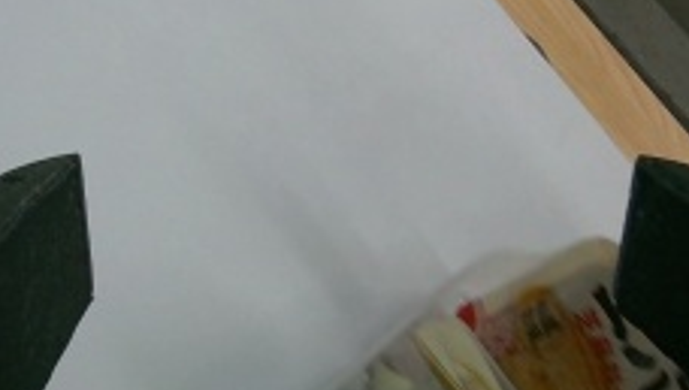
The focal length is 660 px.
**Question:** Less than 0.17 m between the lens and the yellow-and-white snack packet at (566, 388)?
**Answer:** No.

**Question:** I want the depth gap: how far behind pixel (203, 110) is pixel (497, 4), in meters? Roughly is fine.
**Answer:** 0.11 m.

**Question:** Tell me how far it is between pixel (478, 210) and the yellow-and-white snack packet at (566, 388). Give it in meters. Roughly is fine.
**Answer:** 0.12 m.

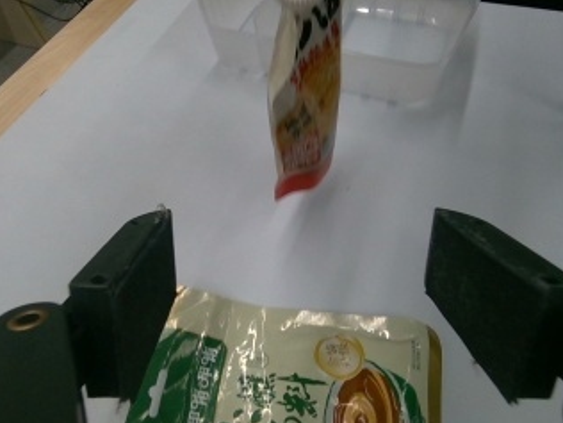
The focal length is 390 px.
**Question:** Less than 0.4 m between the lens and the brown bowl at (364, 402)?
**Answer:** Yes.

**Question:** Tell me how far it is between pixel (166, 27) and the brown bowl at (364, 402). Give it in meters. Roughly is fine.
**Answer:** 0.42 m.

